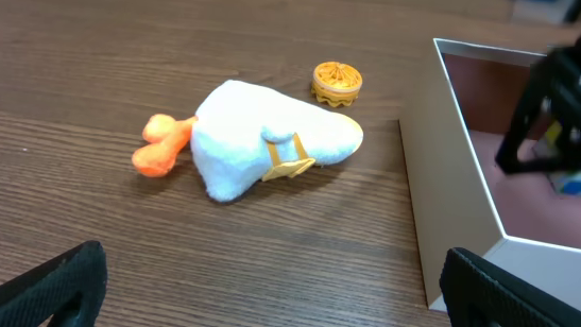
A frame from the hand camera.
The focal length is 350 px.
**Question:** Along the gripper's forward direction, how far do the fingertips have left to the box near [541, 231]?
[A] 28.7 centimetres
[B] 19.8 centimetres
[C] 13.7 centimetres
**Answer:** [C] 13.7 centimetres

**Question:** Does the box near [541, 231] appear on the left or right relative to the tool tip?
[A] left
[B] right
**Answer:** [B] right

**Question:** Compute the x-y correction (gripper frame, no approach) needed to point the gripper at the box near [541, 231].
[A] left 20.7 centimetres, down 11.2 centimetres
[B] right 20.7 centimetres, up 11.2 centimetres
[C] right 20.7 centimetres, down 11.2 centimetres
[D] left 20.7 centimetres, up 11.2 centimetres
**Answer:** [C] right 20.7 centimetres, down 11.2 centimetres

